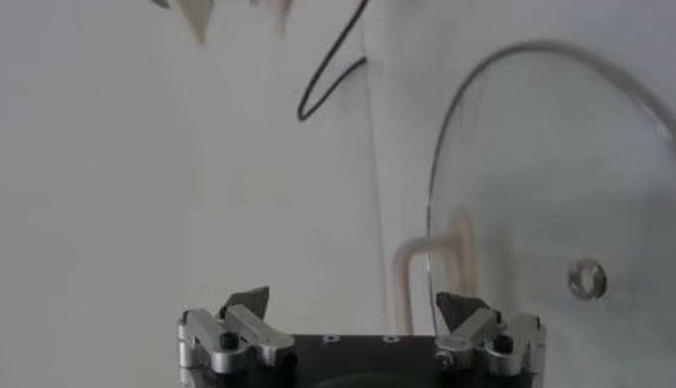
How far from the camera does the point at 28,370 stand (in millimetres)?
560

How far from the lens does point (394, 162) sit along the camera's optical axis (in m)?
0.507

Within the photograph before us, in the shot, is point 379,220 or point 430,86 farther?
point 379,220

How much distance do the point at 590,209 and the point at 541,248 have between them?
0.038 metres

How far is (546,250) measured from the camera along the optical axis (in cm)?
20.6

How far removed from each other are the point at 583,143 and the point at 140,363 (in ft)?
1.969

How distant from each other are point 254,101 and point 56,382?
48.1 centimetres

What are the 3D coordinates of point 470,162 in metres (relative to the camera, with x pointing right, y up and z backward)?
(0.090, 0.021, -0.283)

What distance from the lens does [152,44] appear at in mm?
605

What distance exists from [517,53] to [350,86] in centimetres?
43.5

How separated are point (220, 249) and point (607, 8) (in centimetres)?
53.5

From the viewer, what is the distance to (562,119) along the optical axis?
0.634ft

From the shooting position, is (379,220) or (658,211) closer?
(658,211)

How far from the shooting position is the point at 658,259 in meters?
0.150

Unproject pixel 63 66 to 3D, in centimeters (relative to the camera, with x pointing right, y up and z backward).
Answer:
(-39.4, 18.3, -58.7)

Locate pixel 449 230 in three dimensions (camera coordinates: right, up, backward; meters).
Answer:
(0.087, -0.029, -0.326)

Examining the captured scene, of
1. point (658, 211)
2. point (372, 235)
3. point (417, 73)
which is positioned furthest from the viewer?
point (372, 235)

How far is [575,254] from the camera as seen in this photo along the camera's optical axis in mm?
188

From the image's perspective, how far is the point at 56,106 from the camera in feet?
1.912

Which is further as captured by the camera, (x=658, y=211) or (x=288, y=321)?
(x=288, y=321)

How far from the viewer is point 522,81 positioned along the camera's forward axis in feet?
0.723

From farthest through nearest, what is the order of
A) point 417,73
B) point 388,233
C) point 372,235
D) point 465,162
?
point 372,235
point 388,233
point 417,73
point 465,162

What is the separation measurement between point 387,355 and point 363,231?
469 millimetres
